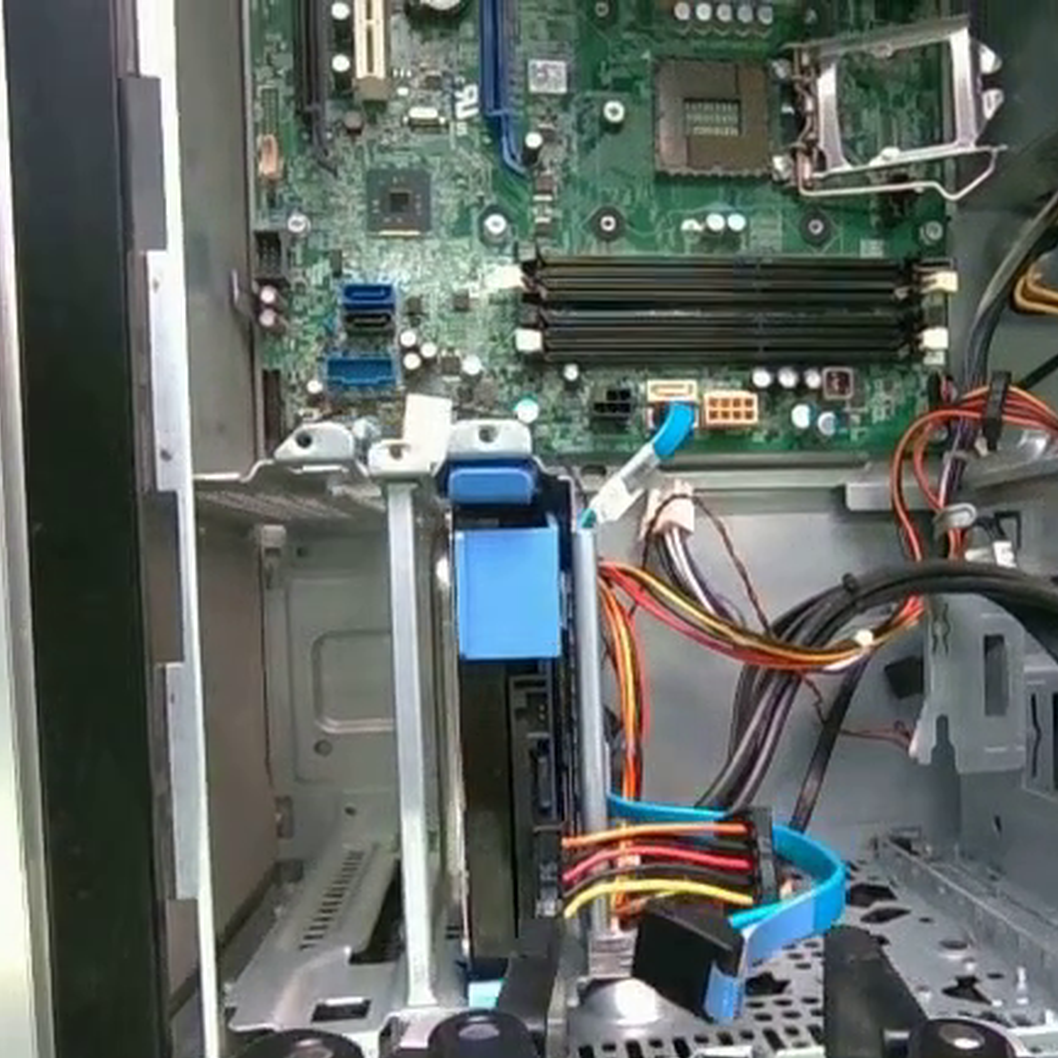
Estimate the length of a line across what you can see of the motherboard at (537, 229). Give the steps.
Real size ~ 24.5 cm
Edges: (255, 229), (946, 229)
Size in the image = 946 - 255 = 691 px
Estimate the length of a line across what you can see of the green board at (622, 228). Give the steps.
Real size ~ 24.4 cm
Edges: (257, 228), (944, 228)
Size in the image = 944 - 257 = 687 px
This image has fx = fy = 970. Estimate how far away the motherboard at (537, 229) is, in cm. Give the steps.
Depth = focal length * real size / size in the image = 970 * 24.5 / 691 = 34.4 cm
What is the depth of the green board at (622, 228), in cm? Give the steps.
Depth = focal length * real size / size in the image = 970 * 24.4 / 687 = 34.5 cm
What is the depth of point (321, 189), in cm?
33.1
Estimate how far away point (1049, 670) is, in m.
0.37
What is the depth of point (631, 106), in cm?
34.3
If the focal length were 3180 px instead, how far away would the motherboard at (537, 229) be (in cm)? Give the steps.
Depth = focal length * real size / size in the image = 3180 * 24.5 / 691 = 112.7 cm
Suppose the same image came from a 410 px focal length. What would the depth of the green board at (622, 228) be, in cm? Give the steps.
Depth = focal length * real size / size in the image = 410 * 24.4 / 687 = 14.6 cm
